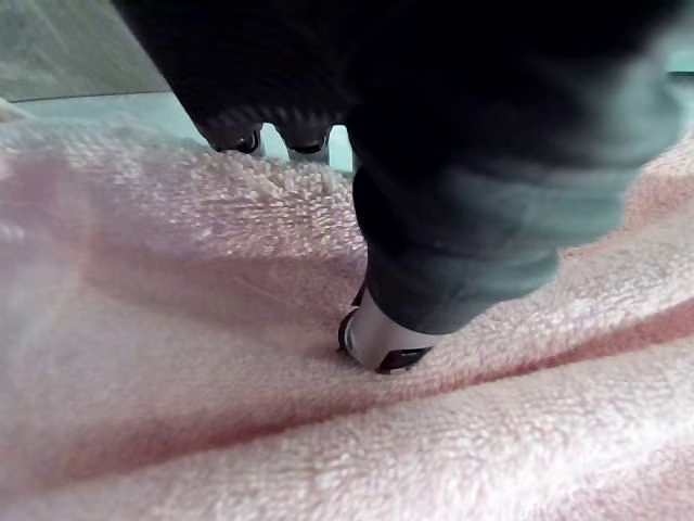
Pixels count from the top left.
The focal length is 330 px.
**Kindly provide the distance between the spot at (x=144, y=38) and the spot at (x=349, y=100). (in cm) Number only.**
6.2

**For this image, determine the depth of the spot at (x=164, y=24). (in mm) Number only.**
84

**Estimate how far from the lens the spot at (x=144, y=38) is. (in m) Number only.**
0.089

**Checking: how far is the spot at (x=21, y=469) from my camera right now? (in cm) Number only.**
11.3

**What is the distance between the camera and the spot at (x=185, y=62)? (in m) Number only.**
0.096

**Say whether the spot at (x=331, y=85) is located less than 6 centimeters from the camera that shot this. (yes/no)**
No.

